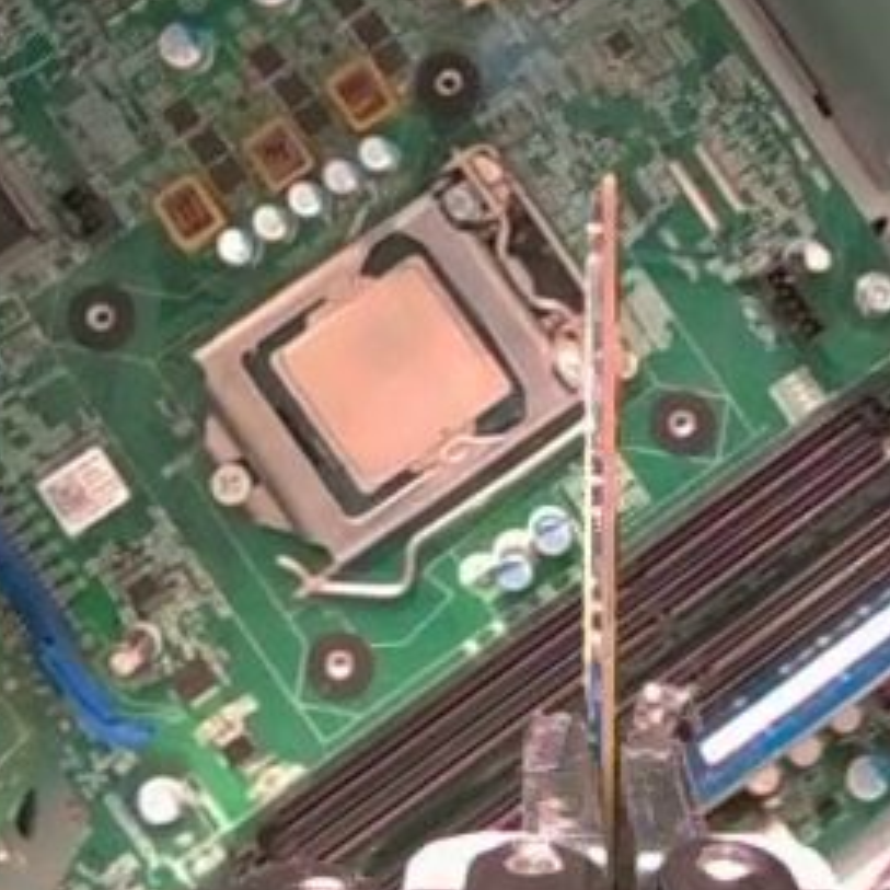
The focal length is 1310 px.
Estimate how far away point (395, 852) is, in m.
0.23
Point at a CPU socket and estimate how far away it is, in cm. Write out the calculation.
Location: (385, 389)
Edge pixels: (251, 493), (567, 257)
Apparent size = √((567 - 251)² + (493 - 257)²) = 394 px
Real size ≈ 7.0 cm
Distance from the camera = focal length · real size / apparent size = 1310 · 7.0 / 394 = 23.3 cm
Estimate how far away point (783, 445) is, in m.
0.24
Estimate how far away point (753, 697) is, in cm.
21.9
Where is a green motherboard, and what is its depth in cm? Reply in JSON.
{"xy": [195, 195], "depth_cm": 22.8}
